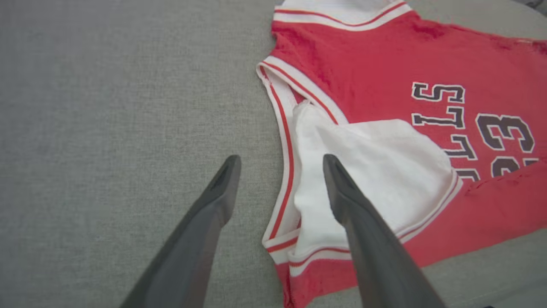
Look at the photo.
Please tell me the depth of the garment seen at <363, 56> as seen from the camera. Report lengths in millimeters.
214 mm.

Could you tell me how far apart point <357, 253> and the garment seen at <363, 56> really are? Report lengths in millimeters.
205 mm.

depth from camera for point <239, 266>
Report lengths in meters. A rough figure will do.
0.14 m.

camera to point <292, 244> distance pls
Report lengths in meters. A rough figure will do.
0.14 m.

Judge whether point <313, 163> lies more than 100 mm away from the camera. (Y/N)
Y.

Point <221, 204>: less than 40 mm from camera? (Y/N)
N.

